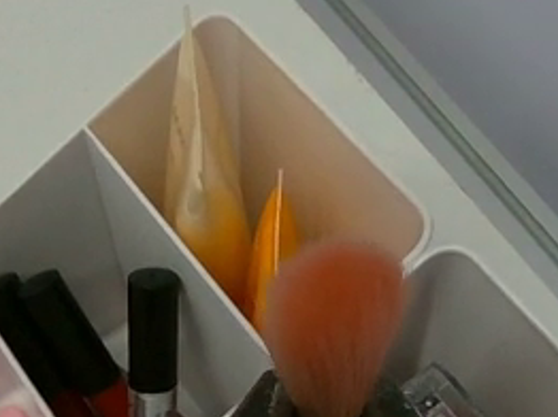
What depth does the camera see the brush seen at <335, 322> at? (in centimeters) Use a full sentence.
The brush seen at <335, 322> appears at a camera distance of 11.5 cm.
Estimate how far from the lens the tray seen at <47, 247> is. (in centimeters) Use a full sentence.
The tray seen at <47, 247> is at a depth of 26.3 cm.
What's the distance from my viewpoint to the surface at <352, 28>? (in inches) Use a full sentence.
The range from the camera to the surface at <352, 28> is 17.9 in.
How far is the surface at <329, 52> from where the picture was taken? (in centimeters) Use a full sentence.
The surface at <329, 52> is at a depth of 41.7 cm.
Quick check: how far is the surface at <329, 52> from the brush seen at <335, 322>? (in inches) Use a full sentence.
The surface at <329, 52> and the brush seen at <335, 322> sit about 12.4 in from each other.
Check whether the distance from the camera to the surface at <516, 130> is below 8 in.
No.
